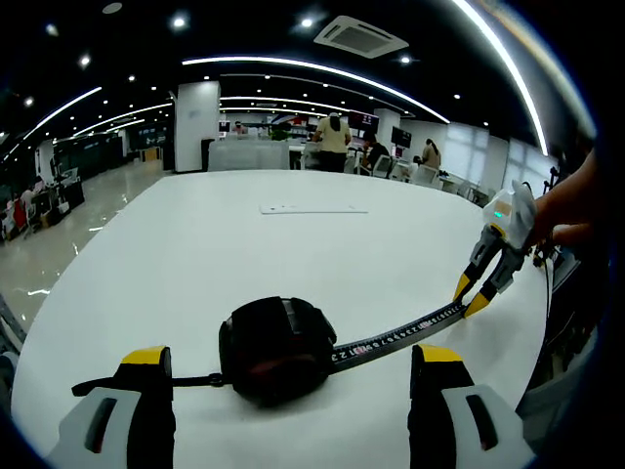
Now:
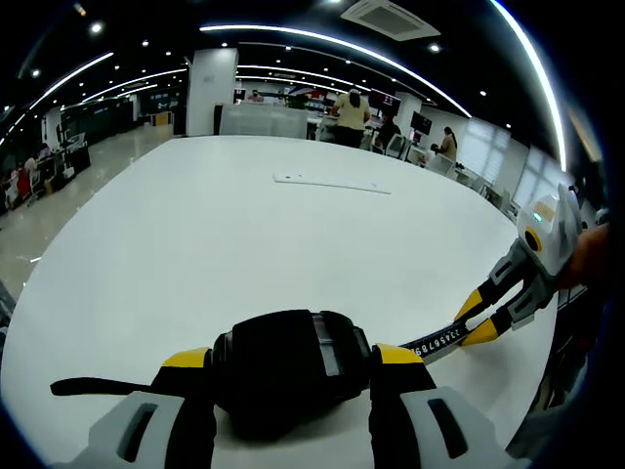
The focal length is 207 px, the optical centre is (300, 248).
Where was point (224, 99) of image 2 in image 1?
[209, 132]
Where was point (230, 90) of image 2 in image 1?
[215, 123]
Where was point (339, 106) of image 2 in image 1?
[321, 130]
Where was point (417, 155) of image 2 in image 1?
[401, 170]
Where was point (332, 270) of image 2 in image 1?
[316, 284]
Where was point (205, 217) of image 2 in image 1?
[204, 249]
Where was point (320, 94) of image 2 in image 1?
[302, 120]
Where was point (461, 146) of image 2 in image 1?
[443, 153]
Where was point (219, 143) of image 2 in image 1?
[207, 180]
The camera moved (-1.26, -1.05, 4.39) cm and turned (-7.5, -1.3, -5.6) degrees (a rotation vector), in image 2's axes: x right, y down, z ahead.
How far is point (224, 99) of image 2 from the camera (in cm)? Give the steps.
Match in image 1: (209, 132)
Lens distortion: too large to triangulate
Depth ≈ 428.6 cm
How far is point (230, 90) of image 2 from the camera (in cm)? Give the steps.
Match in image 1: (215, 123)
Lens distortion: too large to triangulate
Depth ≈ 422.8 cm
